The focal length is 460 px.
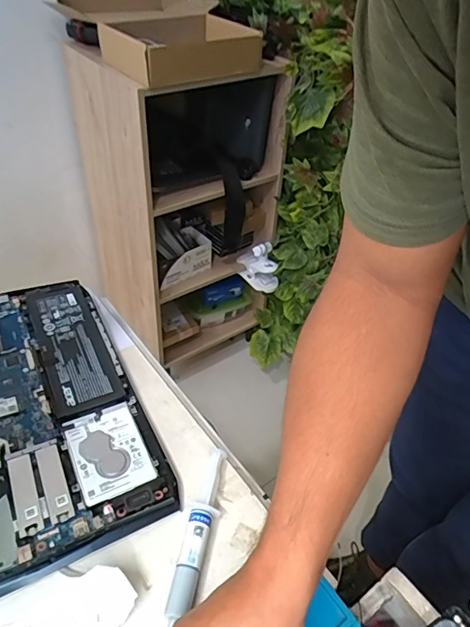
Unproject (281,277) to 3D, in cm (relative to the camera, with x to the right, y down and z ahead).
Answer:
(13.0, -10.1, 128.0)

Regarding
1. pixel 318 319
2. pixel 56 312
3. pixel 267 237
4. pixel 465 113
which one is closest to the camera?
pixel 465 113

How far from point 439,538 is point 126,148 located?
937 millimetres

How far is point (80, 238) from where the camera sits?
1.598 m

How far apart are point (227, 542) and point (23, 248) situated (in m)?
1.326

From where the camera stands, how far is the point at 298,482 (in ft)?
1.082

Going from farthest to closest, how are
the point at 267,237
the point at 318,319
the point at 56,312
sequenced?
the point at 267,237 > the point at 56,312 > the point at 318,319

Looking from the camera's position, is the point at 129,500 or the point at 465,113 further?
the point at 129,500

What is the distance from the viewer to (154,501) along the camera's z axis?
433mm

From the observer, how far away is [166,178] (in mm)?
1066

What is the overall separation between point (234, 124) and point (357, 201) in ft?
3.224

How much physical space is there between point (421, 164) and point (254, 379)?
1.411 metres

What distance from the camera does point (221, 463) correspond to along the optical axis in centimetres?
47.8

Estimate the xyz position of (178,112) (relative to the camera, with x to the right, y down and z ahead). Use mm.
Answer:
(-135, -476, 1093)

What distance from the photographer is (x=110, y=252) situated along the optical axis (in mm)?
1363

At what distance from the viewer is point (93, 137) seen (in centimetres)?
111.7

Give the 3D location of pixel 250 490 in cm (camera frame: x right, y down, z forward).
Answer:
(1.5, 18.0, 46.9)

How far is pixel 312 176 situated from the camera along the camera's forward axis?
3.743 ft

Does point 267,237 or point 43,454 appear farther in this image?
point 267,237

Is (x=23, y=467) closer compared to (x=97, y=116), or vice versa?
(x=23, y=467)

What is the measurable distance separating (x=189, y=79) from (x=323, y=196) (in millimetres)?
435

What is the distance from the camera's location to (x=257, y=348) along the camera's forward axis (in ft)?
4.816

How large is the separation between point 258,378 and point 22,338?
44.87 inches
